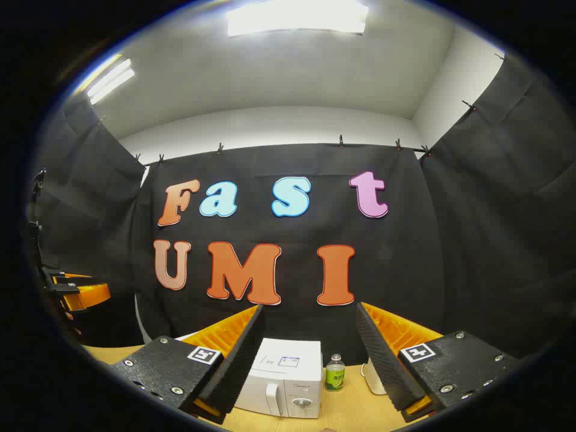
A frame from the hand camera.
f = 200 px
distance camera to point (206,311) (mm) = 740
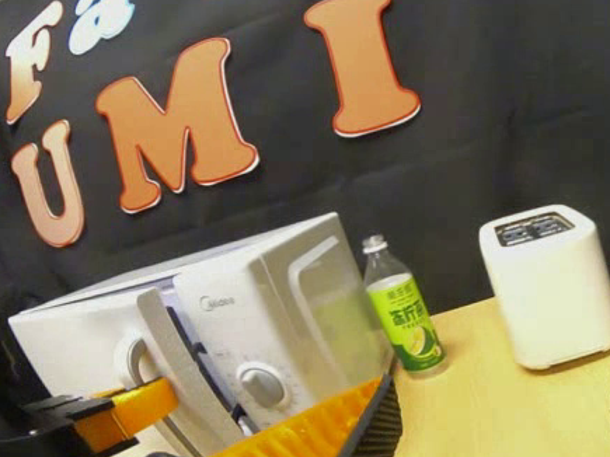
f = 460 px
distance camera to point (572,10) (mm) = 615
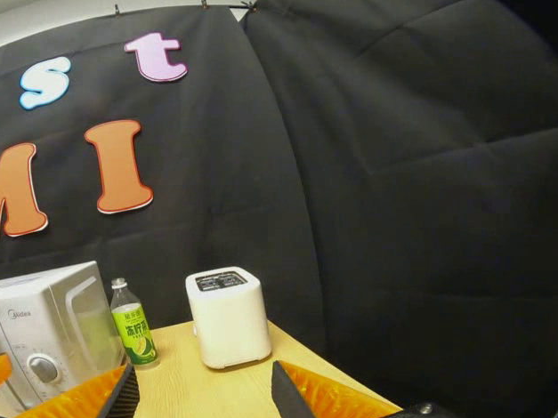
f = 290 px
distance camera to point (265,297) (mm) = 813
